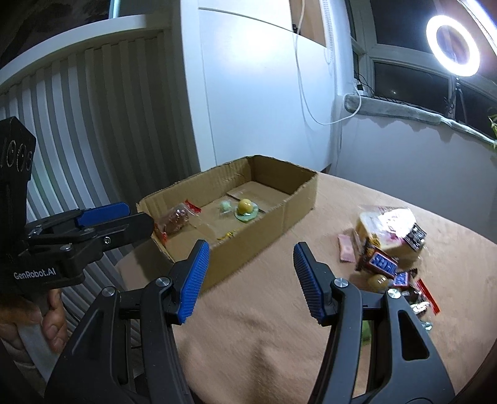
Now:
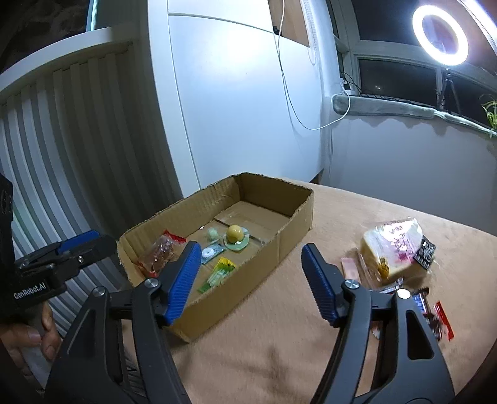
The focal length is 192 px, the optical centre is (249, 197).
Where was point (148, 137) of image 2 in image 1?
[171, 116]
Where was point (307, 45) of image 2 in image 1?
[324, 45]
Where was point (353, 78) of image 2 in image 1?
[367, 79]
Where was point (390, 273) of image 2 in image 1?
[381, 248]
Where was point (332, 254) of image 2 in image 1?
[330, 230]
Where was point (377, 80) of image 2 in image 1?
[392, 84]
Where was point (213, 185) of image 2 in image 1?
[228, 163]
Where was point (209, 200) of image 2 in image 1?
[223, 176]
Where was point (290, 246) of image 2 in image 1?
[294, 221]
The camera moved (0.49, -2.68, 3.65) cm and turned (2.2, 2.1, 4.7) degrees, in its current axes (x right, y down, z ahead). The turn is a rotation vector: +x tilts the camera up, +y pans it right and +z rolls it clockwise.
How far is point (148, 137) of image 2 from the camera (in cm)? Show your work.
In image 1: (171, 116)
Lens distortion: too large to triangulate
Estimated depth ≈ 32.1 cm
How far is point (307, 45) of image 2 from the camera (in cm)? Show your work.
In image 1: (324, 45)
Lens distortion: too large to triangulate
Estimated depth ≈ 55.9 cm
